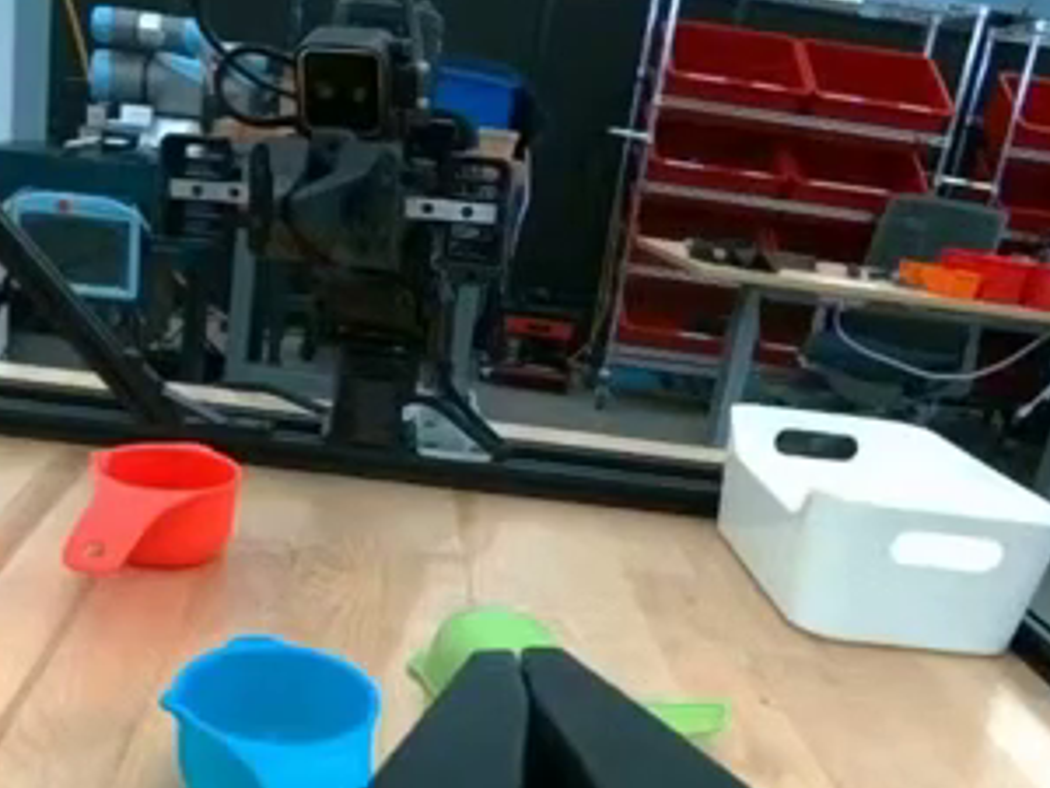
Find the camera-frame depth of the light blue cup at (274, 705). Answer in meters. roughly 0.420 m
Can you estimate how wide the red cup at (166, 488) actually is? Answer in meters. roughly 0.075 m
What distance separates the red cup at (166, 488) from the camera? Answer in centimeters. roughly 54.2 cm
